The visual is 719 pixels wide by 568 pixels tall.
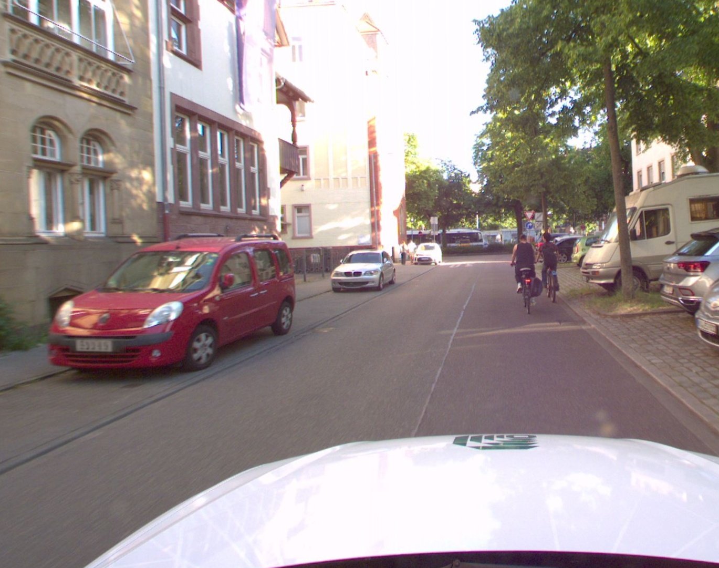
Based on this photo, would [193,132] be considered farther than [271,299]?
Yes

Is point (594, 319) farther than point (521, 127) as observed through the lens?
No

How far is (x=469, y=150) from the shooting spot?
182 feet

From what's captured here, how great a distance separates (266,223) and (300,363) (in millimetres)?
11686

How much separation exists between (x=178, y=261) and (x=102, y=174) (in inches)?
171

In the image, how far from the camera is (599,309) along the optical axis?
31.7 feet

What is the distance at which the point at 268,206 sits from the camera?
18.8m

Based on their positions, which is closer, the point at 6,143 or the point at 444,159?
the point at 6,143

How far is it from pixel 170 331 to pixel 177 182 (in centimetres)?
775

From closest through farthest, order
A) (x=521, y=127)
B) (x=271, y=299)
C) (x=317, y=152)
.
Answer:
(x=271, y=299) → (x=521, y=127) → (x=317, y=152)

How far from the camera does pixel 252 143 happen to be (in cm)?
1825

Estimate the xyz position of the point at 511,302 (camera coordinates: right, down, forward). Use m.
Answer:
(3.85, 0.49, 12.46)

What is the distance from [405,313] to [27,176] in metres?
7.15

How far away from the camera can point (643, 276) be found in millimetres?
11315

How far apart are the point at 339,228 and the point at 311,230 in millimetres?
1917

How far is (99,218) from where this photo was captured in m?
12.2

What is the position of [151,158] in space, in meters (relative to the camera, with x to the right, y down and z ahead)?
(-4.54, -2.89, 13.05)

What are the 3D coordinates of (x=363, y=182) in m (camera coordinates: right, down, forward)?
(0.48, -6.90, 35.48)

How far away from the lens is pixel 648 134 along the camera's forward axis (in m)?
10.3

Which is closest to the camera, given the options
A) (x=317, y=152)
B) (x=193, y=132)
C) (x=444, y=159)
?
(x=193, y=132)

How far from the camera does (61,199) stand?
11.2m

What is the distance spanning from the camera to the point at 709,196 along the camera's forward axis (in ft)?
34.0

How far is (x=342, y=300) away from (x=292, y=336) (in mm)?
5487
